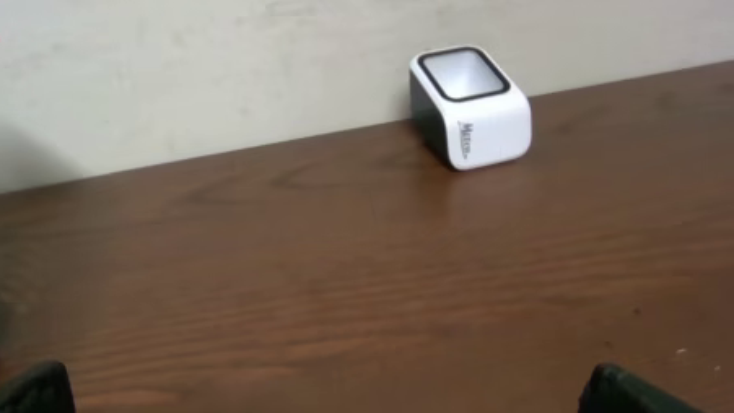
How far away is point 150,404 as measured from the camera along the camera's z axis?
312mm

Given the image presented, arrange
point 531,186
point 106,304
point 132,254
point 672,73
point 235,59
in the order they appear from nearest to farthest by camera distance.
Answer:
point 106,304 → point 132,254 → point 531,186 → point 235,59 → point 672,73

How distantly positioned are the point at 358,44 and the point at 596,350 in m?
0.41

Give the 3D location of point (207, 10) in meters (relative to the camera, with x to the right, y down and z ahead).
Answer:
(-0.168, -0.206, 0.541)

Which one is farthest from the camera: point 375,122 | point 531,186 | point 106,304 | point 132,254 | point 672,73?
point 672,73

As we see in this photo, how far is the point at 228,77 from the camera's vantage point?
0.58 meters

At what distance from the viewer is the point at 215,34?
55.5cm

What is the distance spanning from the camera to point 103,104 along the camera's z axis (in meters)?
0.56

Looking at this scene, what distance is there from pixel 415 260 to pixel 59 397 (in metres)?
0.34

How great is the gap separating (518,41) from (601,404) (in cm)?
62.1

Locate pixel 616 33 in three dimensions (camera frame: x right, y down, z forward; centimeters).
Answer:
(30.6, -21.5, 67.9)

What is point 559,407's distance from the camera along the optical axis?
0.972 ft

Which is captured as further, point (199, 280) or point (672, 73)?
point (672, 73)

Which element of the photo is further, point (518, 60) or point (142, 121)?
point (518, 60)

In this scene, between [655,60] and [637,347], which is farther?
[655,60]

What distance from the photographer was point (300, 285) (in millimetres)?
402

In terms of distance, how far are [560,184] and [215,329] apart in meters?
0.33

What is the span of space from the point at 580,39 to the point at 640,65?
0.336 ft

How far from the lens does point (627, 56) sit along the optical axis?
69.9 centimetres

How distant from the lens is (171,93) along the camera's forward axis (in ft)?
1.88

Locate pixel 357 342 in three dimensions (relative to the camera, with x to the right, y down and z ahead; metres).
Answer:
(-0.007, 0.089, 0.346)

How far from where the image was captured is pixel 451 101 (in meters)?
0.51

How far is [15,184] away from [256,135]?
0.929ft
